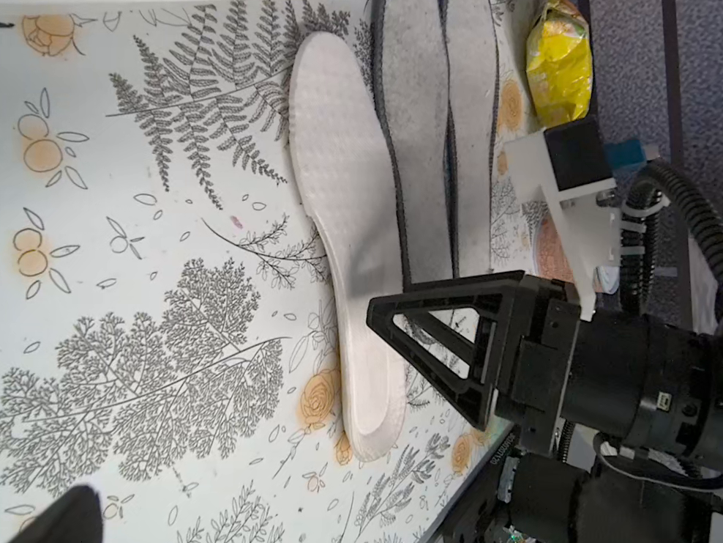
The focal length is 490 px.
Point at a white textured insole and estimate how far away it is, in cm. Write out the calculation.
Location: (339, 152)
Edge pixels: (315, 33), (397, 437)
Span in pixels = √((397 - 315)² + (437 - 33)²) = 412 px
Physical span ≈ 24.0 cm
Distance = focal length · physical span / span in pixels = 490 · 24.0 / 412 = 28.5 cm
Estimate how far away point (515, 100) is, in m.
0.470
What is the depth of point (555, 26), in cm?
42.7
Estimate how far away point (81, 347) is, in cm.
19.0
